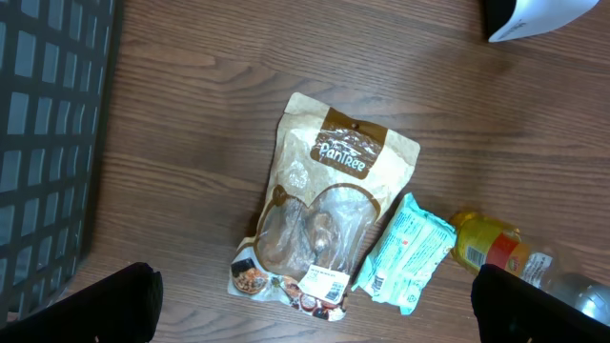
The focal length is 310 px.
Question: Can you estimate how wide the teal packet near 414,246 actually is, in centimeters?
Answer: 7.1

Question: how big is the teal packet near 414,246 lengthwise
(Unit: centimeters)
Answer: 11.6

